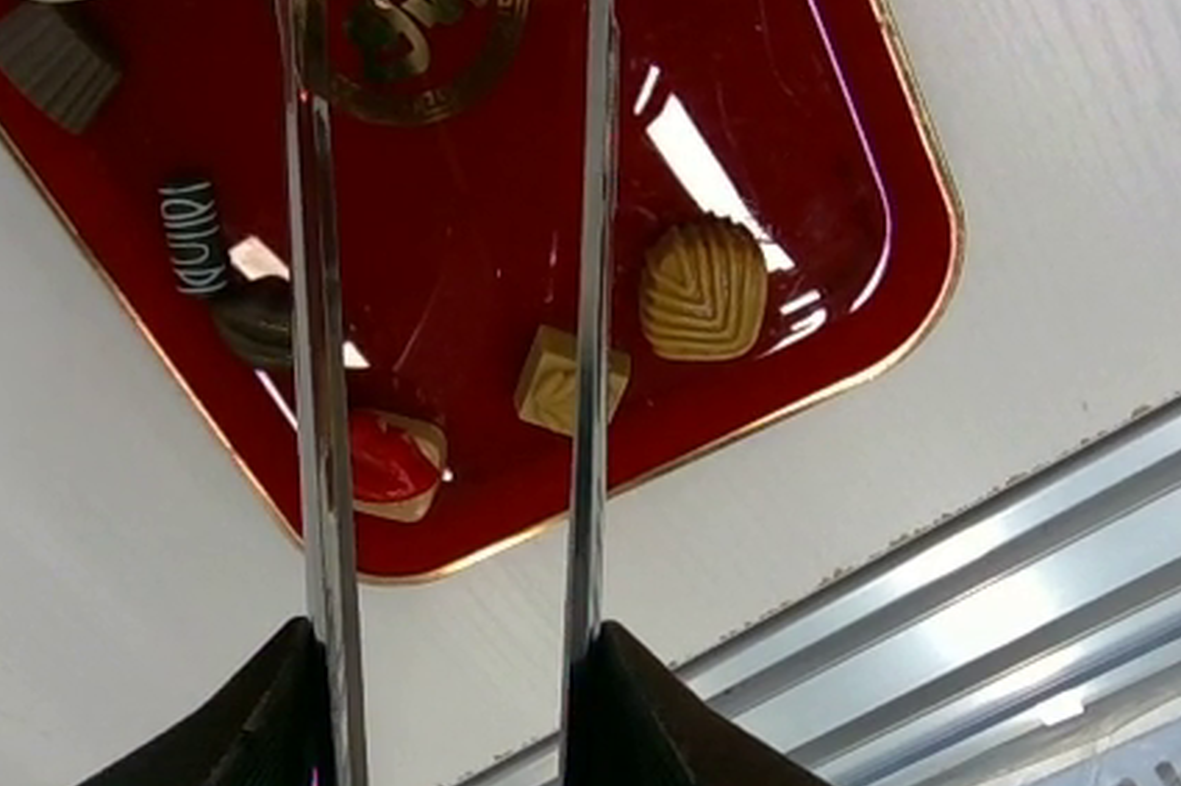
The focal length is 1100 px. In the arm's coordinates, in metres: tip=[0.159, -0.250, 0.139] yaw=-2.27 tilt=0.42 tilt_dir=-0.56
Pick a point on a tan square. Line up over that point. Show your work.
Tan square: at (546, 393)
Spot straight below the gripper: (489, 357)
Error right in the picture ≈ 0.014 m
Error up in the picture ≈ -0.004 m
Picture right, in the arm's axes = (cos(yaw), sin(yaw)) = (cos(-2.27), sin(-2.27)) = (-0.644, -0.765)
Picture up, in the arm's axes = (-sin(yaw), cos(yaw)) = (0.765, -0.644)
Move = error right × picture right + error up × picture up = 0.014 × (-0.644, -0.765) + (-0.004) × (0.765, -0.644) = (-0.012, -0.008) m
Goal = tip + move = (0.159, -0.250) + (-0.012, -0.008) = (0.147, -0.258) m
Distance to move = √((-0.012)² + (-0.008)²) = 0.014 m
Lined up to begin with (within 0.02 m)? 0.014 < 0.02, so yes
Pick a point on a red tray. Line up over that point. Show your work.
Red tray: at (768, 95)
Spot straight below the gripper: (489, 357)
Error right in the picture ≈ 0.058 m
Error up in the picture ≈ 0.061 m
Picture right, in the arm's axes = (cos(yaw), sin(yaw)) = (cos(-2.27), sin(-2.27)) = (-0.644, -0.765)
Picture up, in the arm's axes = (-sin(yaw), cos(yaw)) = (0.765, -0.644)
Move = error right × picture right + error up × picture up = 0.058 × (-0.644, -0.765) + 0.061 × (0.765, -0.644) = (0.009, -0.084) m
Goal = tip + move = (0.159, -0.250) + (0.009, -0.084) = (0.168, -0.334) m
Distance to move = √(0.009² + (-0.084)²) = 0.084 m
Lined up to begin with (within 0.02 m)? 0.084 ≥ 0.02, so no
